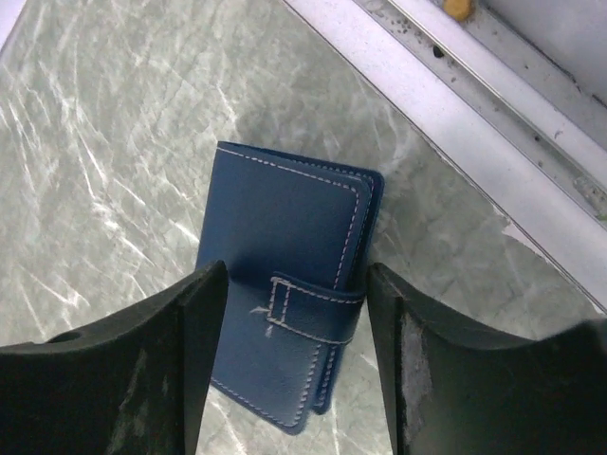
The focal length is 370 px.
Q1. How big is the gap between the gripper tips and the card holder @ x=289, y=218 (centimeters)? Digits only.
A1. 2.1

